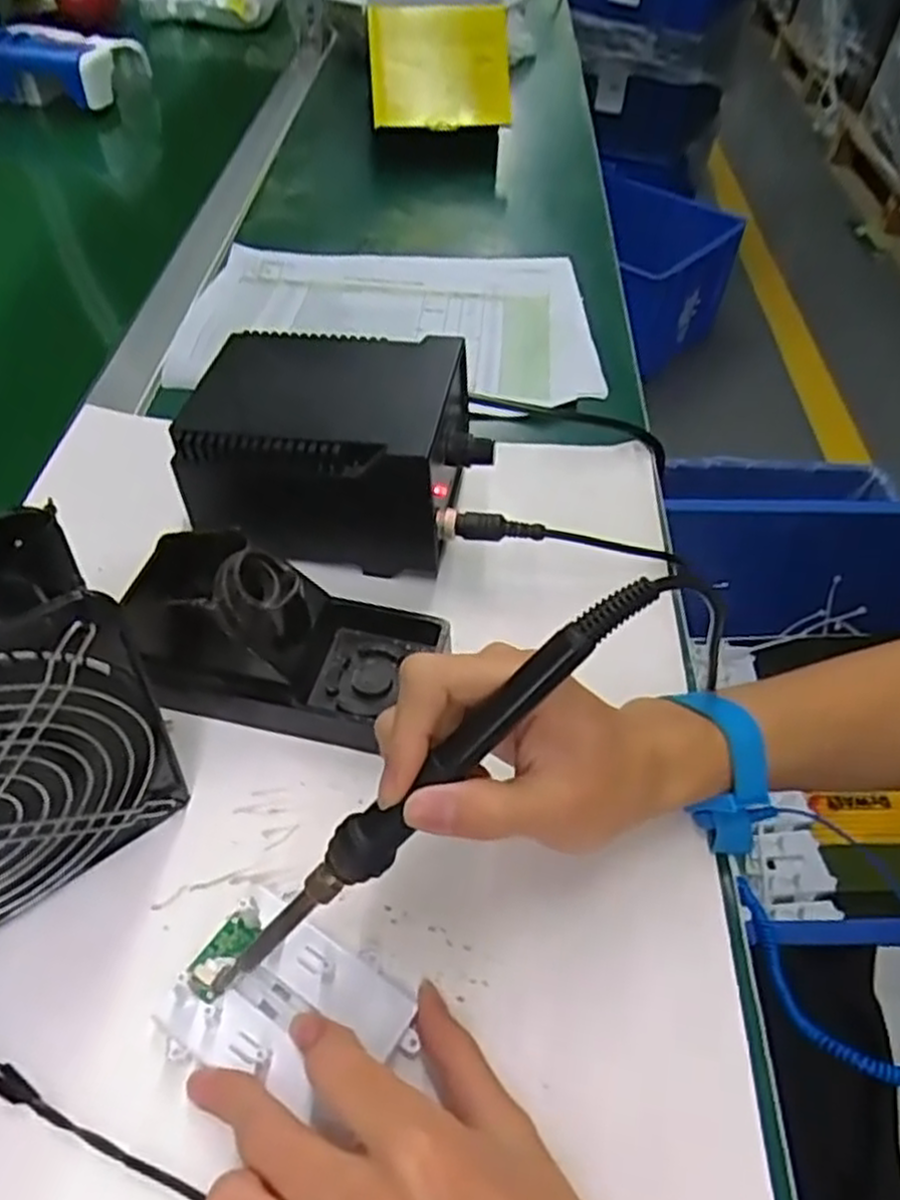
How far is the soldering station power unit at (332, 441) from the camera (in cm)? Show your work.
Edges: (171, 462), (491, 462)
Physical span parallel to the image plane: about 18.2 cm
Span in the image = 491 - 171 = 320 px
Focal length: about 790 px
Depth = focal length * physical span / span in the image = 790 * 18.2 / 320 = 44.9 cm
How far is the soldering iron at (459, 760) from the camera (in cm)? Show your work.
Edges: (202, 999), (654, 578)
Physical span parallel to the image plane: about 21.5 cm
Span in the image = sqrt((654 - 202)^2 + (999 - 578)^2) = 618 px
Depth = focal length * physical span / span in the image = 790 * 21.5 / 618 = 27.5 cm
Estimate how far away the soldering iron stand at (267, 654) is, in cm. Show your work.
Edges: (128, 589), (392, 702)
Physical span parallel to the image plane: about 13.8 cm
Span in the image = sqrt((392 - 128)^2 + (702 - 589)^2) = 287 px
Depth = focal length * physical span / span in the image = 790 * 13.8 / 287 = 38.0 cm
